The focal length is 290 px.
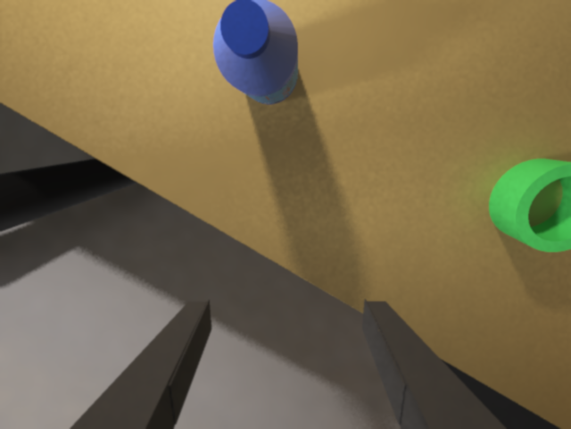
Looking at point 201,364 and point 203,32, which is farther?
point 201,364

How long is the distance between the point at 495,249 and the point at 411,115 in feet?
0.713

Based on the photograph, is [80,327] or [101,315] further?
[101,315]

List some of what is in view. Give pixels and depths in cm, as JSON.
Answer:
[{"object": "bottle", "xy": [250, 43], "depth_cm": 18.1}]

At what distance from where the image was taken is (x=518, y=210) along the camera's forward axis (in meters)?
0.325

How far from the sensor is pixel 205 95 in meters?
0.347

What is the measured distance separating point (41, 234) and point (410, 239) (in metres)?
0.732

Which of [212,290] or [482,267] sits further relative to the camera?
[212,290]

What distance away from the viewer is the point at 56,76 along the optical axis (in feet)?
1.140

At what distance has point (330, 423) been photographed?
2.045ft

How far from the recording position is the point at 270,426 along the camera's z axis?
1.770 ft

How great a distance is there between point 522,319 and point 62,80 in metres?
0.693

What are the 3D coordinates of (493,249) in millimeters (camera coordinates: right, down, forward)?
(282, 48, 390)

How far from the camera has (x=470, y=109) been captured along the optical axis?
34.1 cm

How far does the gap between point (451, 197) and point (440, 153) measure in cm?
6.0

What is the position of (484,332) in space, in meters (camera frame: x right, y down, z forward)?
(0.296, 0.176, 0.429)

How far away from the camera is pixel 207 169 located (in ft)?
1.225

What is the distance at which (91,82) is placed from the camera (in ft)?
1.142
